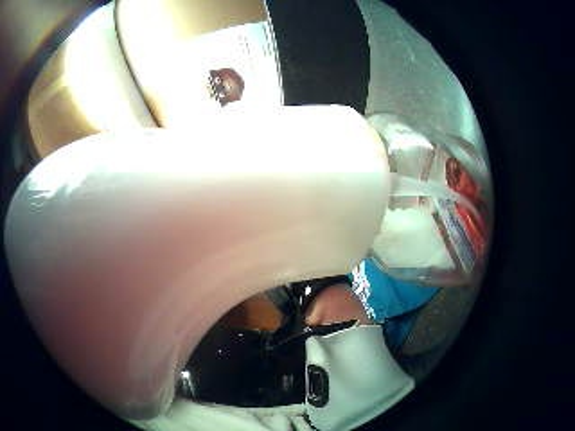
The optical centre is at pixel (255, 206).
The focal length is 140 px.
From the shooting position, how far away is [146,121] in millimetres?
281
